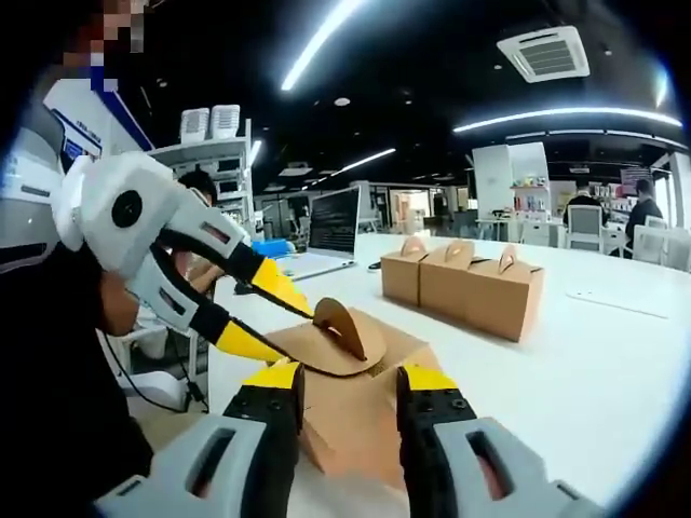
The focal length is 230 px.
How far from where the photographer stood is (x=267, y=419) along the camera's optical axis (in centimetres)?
5.9

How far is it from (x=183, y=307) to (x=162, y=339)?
744 millimetres

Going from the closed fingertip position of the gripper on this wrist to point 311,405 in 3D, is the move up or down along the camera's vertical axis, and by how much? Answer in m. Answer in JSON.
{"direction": "down", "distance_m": 0.022}

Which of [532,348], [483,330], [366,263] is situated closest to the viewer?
[532,348]

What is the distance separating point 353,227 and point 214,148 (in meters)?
2.041

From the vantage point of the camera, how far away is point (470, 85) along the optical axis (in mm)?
2040

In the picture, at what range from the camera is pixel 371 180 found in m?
5.315

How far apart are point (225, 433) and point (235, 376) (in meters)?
0.228

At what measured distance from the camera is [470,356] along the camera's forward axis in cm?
22.9

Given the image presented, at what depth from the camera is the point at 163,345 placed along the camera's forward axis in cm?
56.4

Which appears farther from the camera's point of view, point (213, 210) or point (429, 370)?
point (213, 210)

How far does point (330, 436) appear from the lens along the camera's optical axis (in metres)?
0.090

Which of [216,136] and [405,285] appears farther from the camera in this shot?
[216,136]

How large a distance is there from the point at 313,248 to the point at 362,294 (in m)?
0.535

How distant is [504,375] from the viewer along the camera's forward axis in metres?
0.180

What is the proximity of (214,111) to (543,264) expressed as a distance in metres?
2.762

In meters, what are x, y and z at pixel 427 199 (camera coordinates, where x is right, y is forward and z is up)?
(1.883, 5.162, 1.510)

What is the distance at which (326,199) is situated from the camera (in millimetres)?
908

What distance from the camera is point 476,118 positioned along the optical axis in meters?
2.929

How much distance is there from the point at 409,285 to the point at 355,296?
0.131 metres

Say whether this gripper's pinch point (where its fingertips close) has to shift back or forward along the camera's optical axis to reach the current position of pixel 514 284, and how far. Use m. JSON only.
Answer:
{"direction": "forward", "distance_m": 0.095}

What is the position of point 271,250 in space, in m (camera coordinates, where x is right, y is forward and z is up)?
(-0.403, 1.132, 0.054)

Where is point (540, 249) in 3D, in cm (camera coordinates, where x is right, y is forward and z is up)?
(79.8, 70.3, 4.8)

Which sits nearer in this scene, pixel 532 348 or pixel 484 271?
pixel 532 348

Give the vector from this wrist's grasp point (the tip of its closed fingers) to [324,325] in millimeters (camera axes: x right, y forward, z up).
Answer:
(-31, 45, 5)

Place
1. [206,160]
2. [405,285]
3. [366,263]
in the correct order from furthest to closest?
[206,160] → [366,263] → [405,285]

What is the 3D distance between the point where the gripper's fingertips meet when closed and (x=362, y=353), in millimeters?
5
